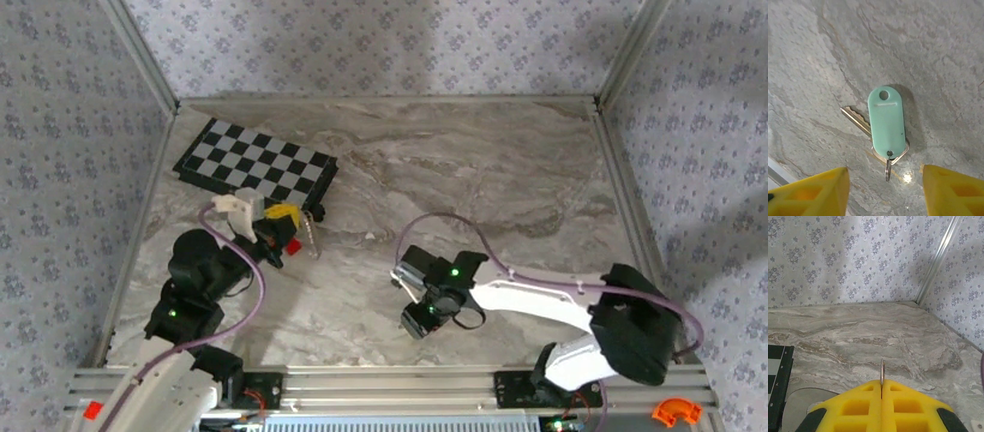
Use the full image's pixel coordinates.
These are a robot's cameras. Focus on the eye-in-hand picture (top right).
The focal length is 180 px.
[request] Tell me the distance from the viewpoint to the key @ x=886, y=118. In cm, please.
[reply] 11.4 cm.
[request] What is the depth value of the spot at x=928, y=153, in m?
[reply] 0.118 m.
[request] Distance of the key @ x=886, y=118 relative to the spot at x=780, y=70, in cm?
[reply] 8.0 cm.
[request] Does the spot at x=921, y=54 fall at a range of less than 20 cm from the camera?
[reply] Yes.
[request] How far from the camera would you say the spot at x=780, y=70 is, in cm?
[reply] 12.4 cm.
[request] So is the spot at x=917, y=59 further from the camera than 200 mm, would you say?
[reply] No.
